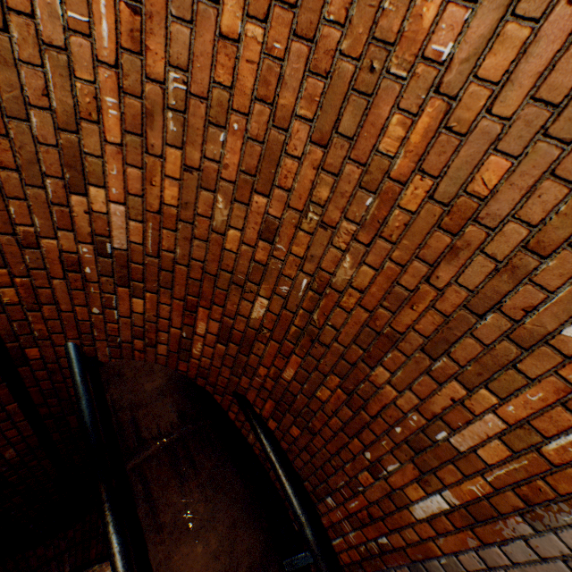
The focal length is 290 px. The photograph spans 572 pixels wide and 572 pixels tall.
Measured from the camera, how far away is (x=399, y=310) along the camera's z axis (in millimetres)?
1422

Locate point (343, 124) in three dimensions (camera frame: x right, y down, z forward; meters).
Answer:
(0.24, -0.66, 1.17)

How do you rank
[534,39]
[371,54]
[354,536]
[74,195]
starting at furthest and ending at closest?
1. [354,536]
2. [74,195]
3. [371,54]
4. [534,39]

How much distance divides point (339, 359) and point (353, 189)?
3.34 ft

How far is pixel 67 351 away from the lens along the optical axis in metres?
2.22

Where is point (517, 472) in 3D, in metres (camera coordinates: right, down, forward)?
(1.00, 0.81, 1.24)

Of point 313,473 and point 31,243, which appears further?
point 313,473

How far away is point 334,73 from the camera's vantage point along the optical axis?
3.59 feet

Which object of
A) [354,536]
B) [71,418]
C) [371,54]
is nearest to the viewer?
[371,54]

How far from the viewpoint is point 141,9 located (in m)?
1.07

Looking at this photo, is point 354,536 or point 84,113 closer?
point 84,113

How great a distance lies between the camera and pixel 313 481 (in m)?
2.43

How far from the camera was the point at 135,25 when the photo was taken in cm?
110

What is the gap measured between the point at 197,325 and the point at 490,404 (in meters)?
1.81

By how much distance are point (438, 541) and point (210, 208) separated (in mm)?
2274

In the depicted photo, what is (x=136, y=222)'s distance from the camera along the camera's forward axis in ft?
5.39

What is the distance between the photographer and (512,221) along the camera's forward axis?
103cm

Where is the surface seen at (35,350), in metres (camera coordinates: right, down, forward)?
(-1.92, 0.50, 2.19)

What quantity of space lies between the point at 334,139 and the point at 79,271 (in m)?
1.73

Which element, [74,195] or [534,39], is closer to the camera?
[534,39]

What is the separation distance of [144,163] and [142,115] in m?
0.21

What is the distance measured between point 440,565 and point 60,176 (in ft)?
9.78

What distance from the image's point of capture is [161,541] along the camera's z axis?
183cm
